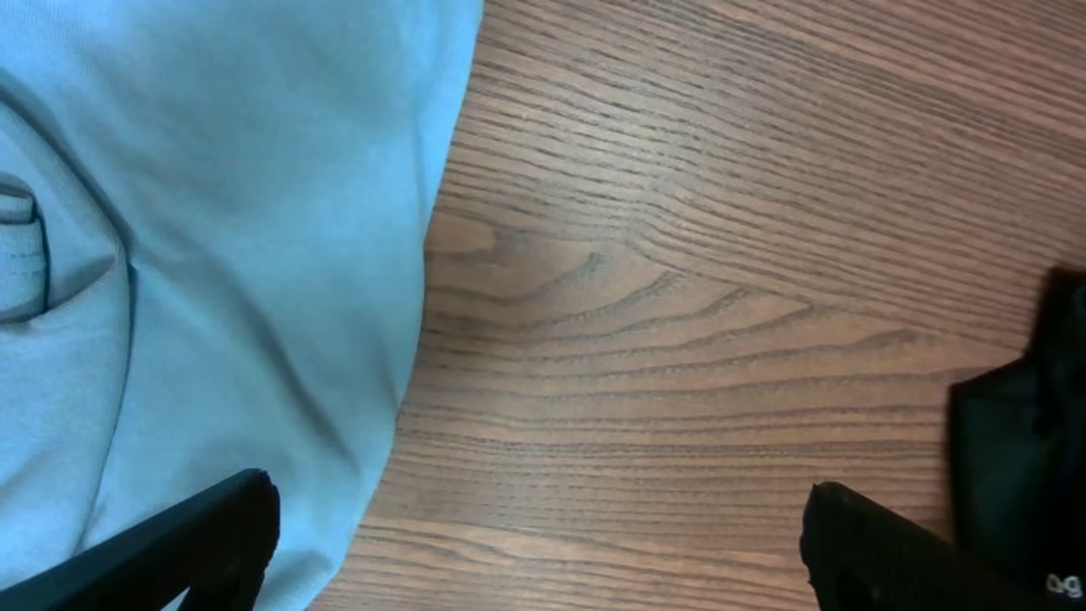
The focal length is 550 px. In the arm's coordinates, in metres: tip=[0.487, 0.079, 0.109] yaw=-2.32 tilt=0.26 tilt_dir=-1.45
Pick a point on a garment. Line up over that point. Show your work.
Garment: pixel (231, 124)
Where the gripper would land: (491, 319)
Error right in the picture ≈ -0.077 m
Error up in the picture ≈ 0.066 m
Picture right, in the arm's axes = (cos(yaw), sin(yaw)) = (cos(-2.32), sin(-2.32)) = (-0.681, -0.732)
Picture up, in the arm's axes = (-sin(yaw), cos(yaw)) = (0.732, -0.681)
Move = error right * picture right + error up * picture up = -0.077 * (-0.681, -0.732) + 0.066 * (0.732, -0.681) = (0.101, 0.011) m
Target = tip + move = (0.487, 0.079) + (0.101, 0.011) = (0.588, 0.090) m
Length of the move = sqrt(0.101^2 + 0.011^2) = 0.102 m
Already lined up (within 0.02 m)? 0.102 >= 0.02, so no
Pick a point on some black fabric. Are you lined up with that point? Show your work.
Black fabric: pixel (1020, 406)
Where the gripper would land: (491, 319)
Error right in the picture ≈ 0.231 m
Error up in the picture ≈ -0.044 m
Picture right, in the arm's axes = (cos(yaw), sin(yaw)) = (cos(-2.32), sin(-2.32)) = (-0.681, -0.732)
Picture up, in the arm's axes = (-sin(yaw), cos(yaw)) = (0.732, -0.681)
Move = error right * picture right + error up * picture up = 0.231 * (-0.681, -0.732) + (-0.044) * (0.732, -0.681) = (-0.190, -0.139) m
Target = tip + move = (0.487, 0.079) + (-0.190, -0.139) = (0.297, -0.060) m
Length of the move = sqrt((-0.190)^2 + (-0.139)^2) = 0.235 m
Lined up (within 0.02 m)? 0.235 >= 0.02, so no
